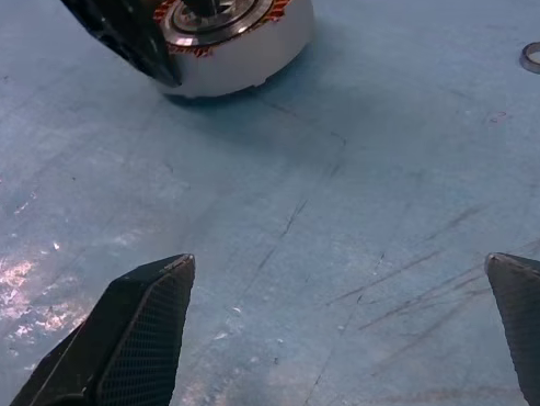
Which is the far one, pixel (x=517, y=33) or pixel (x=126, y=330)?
Pixel (x=517, y=33).
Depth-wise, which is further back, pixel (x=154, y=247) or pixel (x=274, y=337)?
Pixel (x=154, y=247).
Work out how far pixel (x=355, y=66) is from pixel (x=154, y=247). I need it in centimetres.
13.3 centimeters.
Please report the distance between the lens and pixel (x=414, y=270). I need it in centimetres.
14.8 centimeters.
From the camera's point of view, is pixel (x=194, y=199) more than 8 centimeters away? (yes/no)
Yes.
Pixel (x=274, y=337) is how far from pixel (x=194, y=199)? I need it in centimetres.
7.2 centimeters.
